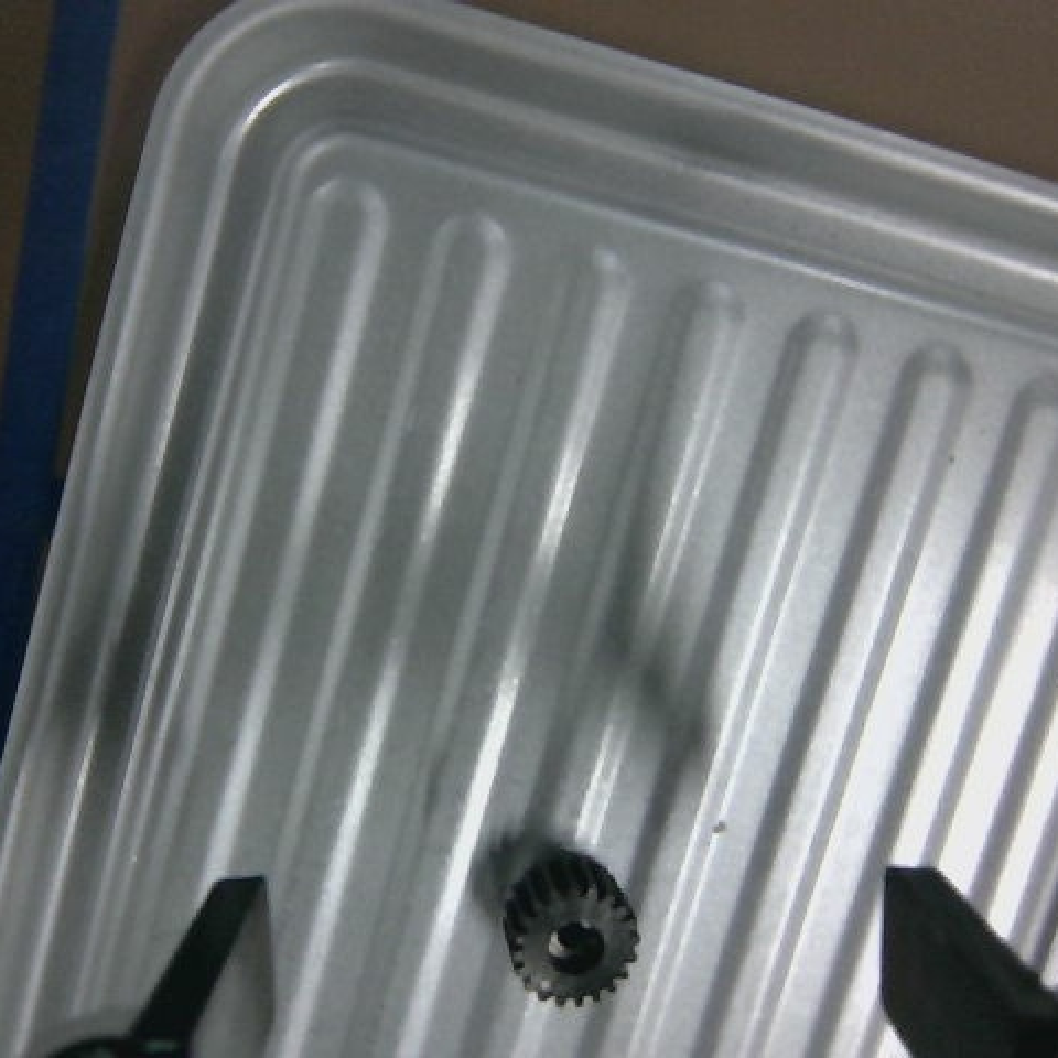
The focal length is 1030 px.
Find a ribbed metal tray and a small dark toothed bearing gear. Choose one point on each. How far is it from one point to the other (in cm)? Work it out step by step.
Ribbed metal tray: at (629, 461), depth ≈ 17.3 cm
Small dark toothed bearing gear: at (569, 924), depth ≈ 17.3 cm
Offset across the image ≈ 7.9 cm
Depth offset = 17.3 − 17.3 = 0.0 cm
Straight-line distance = √(offset across the image² + depth offset²) = √(7.9² + 0.0²) = 7.9 cm
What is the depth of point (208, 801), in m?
0.17
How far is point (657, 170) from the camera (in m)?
0.17
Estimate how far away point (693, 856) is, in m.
0.18
